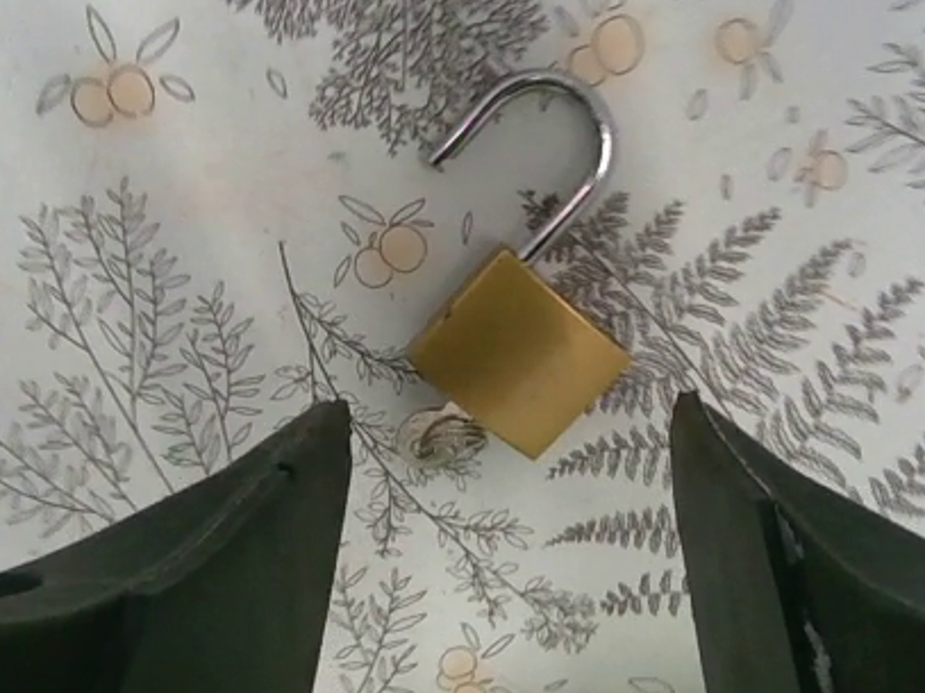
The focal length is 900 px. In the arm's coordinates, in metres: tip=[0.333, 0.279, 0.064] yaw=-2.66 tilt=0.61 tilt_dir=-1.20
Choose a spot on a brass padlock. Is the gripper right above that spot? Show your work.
Brass padlock: at (521, 362)
Going straight down, the gripper lands at: (500, 355)
Offset right in the image ≈ 0.004 m
Offset up in the image ≈ -0.002 m
Image right, in the arm's axes = (cos(yaw), sin(yaw)) = (cos(-2.66), sin(-2.66)) = (-0.886, -0.463)
Image up, in the arm's axes = (-sin(yaw), cos(yaw)) = (0.463, -0.886)
Move = offset right * image right + offset up * image up = 0.004 * (-0.886, -0.463) + (-0.002) * (0.463, -0.886) = (-0.004, 0.000) m
New position = tip + move = (0.333, 0.279) + (-0.004, 0.000) = (0.329, 0.279) m
Length of the move = sqrt((-0.004)^2 + 0.000^2) = 0.004 m
Lined up (within 0.02 m)? 0.004 < 0.02, so yes
